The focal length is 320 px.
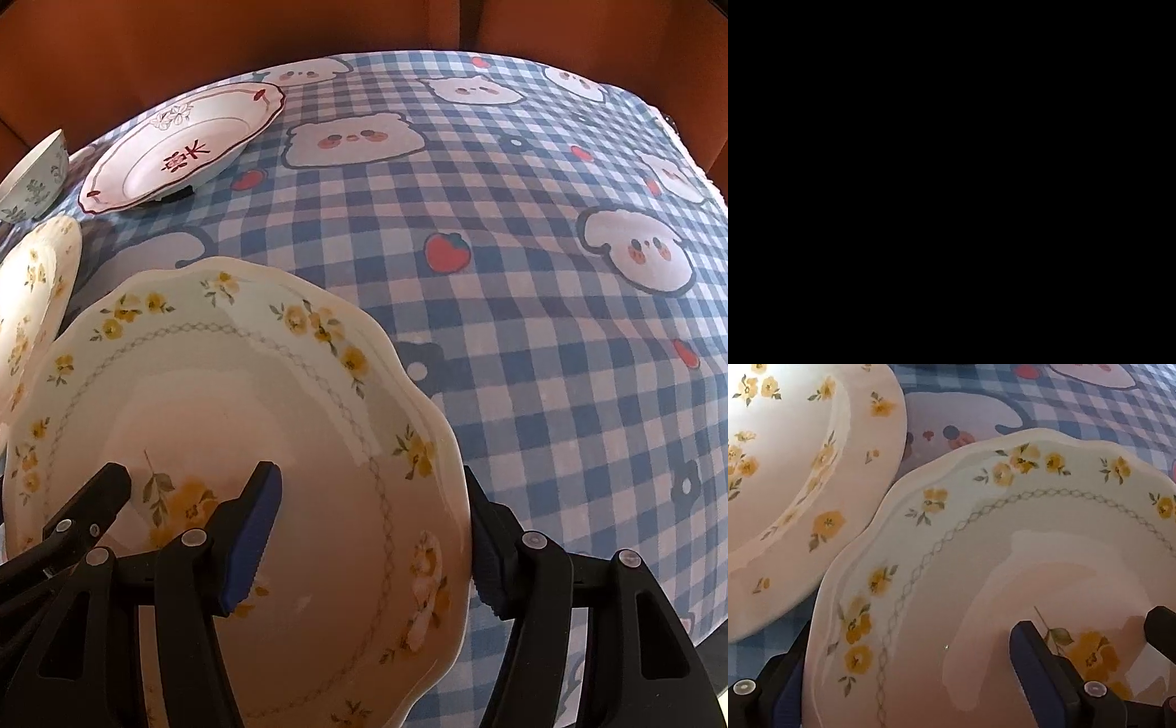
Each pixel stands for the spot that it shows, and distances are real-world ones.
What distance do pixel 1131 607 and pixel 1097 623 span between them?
0.87 inches

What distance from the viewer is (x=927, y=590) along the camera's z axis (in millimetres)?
119

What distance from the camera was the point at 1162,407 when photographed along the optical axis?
22.6 centimetres

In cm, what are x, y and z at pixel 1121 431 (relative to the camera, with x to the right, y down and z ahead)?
(12.1, -7.9, 18.9)

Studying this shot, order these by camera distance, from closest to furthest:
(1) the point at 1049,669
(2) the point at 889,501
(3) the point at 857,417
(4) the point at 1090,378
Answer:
(1) the point at 1049,669, (2) the point at 889,501, (3) the point at 857,417, (4) the point at 1090,378

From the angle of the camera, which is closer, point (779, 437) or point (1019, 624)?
point (1019, 624)

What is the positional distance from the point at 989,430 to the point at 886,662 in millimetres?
137

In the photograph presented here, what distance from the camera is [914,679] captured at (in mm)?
109

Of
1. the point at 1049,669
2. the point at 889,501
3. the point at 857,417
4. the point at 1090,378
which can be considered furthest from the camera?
the point at 1090,378

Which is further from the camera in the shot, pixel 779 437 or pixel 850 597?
pixel 779 437

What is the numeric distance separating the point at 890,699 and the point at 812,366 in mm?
176

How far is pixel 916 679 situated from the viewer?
0.358 feet

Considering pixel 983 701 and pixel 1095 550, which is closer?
pixel 983 701

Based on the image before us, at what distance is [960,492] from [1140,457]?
5.73 inches

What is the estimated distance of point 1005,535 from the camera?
135 mm

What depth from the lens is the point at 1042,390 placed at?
20.1 centimetres

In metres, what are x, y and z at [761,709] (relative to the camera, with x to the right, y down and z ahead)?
(-0.047, 0.042, 0.061)

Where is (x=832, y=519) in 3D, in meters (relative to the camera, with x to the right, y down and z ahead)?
(-0.042, -0.009, 0.106)

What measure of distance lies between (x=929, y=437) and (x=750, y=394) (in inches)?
4.82

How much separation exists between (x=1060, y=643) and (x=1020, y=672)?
3.2 centimetres

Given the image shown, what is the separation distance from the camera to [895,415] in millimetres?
128

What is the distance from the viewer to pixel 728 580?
9.5 cm

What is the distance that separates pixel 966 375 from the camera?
0.197 metres
